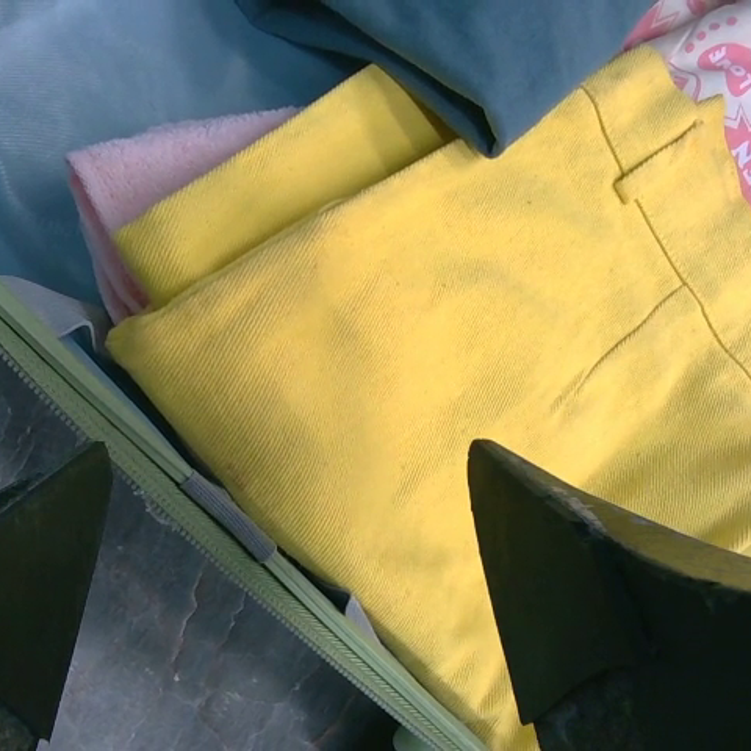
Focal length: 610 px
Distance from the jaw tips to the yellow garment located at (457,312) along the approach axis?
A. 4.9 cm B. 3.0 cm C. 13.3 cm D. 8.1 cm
D
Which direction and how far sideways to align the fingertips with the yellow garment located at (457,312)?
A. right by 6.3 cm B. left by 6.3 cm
A
